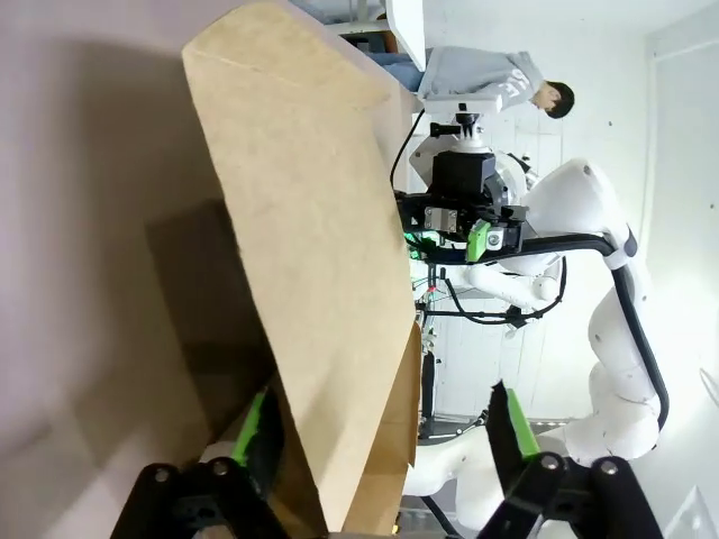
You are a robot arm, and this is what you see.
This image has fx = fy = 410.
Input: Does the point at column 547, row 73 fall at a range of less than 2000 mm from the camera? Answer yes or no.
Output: No.
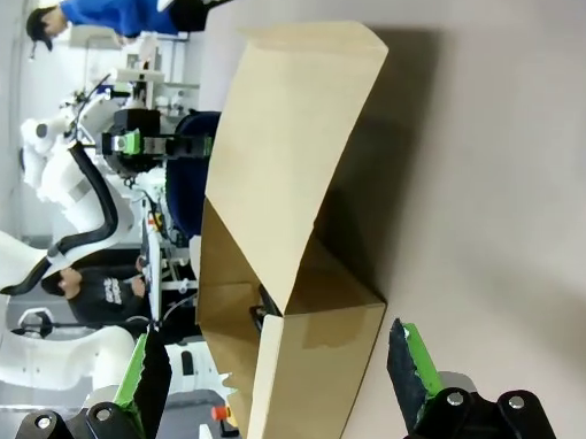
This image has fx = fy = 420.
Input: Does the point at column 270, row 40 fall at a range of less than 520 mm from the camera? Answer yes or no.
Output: Yes.
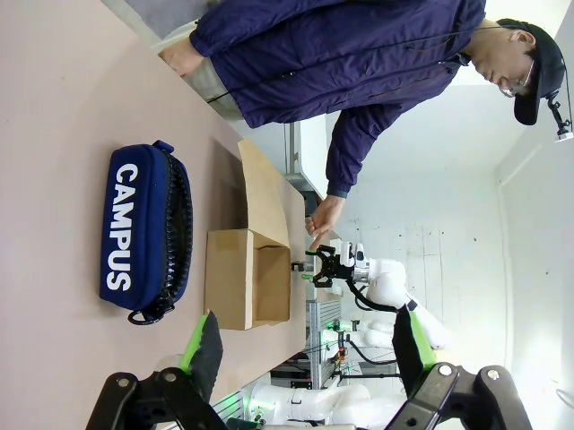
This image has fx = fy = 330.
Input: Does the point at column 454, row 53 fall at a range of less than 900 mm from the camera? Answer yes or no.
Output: Yes.
